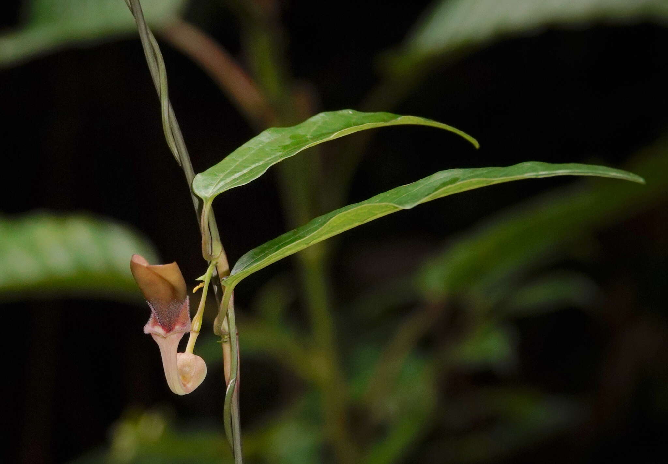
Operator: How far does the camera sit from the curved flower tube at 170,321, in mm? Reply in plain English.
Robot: It's roughly 233 mm from the lens.
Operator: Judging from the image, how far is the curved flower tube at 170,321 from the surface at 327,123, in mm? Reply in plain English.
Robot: My estimate is 65 mm.
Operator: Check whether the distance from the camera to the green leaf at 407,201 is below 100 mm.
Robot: no
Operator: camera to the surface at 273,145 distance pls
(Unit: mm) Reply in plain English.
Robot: About 258 mm.
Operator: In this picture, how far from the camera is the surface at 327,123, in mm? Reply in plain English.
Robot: It's 261 mm away.
